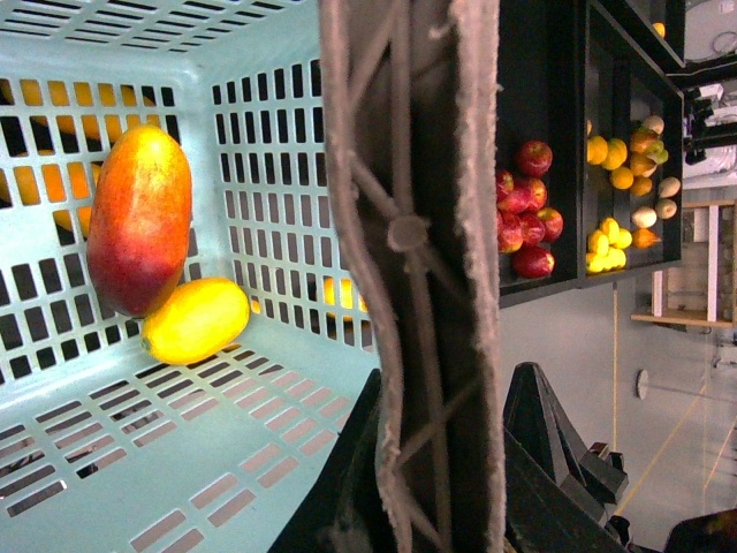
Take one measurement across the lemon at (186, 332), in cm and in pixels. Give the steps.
True span ~ 7.5 cm
Edges: (159, 360), (235, 283)
Apparent span = sqrt((235 - 159)**2 + (360 - 283)**2) = 108 px
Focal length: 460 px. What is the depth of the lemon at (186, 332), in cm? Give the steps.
Depth = focal length * true span / apparent span = 460 * 7.5 / 108 = 31.9 cm
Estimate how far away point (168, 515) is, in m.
0.21
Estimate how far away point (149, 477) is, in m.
0.23
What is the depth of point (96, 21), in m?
0.23
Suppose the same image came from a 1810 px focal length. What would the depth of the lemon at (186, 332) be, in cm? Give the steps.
Depth = focal length * true span / apparent span = 1810 * 7.5 / 108 = 125.7 cm
